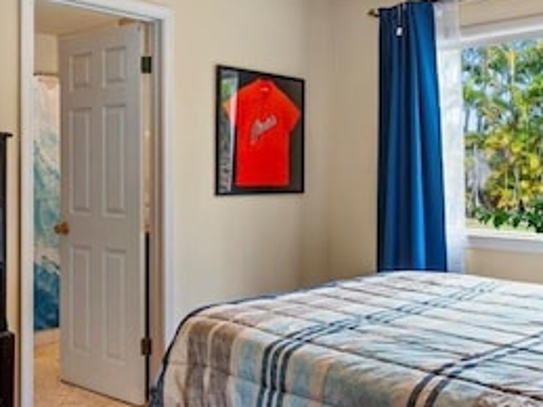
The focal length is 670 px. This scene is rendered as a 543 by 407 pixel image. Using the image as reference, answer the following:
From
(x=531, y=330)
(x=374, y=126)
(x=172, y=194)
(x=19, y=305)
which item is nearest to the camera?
(x=531, y=330)

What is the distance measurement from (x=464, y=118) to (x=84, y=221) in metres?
2.30

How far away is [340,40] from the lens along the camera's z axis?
4.46 m

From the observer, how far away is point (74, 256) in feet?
13.0

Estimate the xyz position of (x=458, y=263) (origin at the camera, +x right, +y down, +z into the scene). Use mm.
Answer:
(1060, 337, 3864)

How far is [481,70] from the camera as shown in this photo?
3.95m

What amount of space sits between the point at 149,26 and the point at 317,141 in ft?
4.83

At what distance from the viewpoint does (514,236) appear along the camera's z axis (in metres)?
3.79

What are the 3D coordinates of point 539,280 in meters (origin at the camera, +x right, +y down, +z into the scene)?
(1.45, 0.41, 3.69)

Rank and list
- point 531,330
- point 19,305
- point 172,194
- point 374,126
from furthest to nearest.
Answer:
point 374,126 → point 172,194 → point 19,305 → point 531,330

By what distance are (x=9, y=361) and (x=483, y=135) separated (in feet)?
9.45

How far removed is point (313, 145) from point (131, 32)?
1.50 metres

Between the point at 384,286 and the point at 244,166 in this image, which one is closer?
the point at 384,286

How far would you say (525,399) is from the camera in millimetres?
1628

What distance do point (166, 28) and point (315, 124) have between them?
1.36 meters

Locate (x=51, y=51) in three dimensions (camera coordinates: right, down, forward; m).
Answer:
(-1.65, -1.14, 4.88)

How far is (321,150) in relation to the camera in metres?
4.54

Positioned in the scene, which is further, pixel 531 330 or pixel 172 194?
pixel 172 194

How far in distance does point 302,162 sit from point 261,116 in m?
0.49

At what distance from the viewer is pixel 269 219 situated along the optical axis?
13.8 feet

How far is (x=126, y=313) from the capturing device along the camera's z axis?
12.1 feet

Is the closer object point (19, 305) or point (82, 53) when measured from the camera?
point (19, 305)

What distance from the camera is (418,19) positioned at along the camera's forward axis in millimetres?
3915
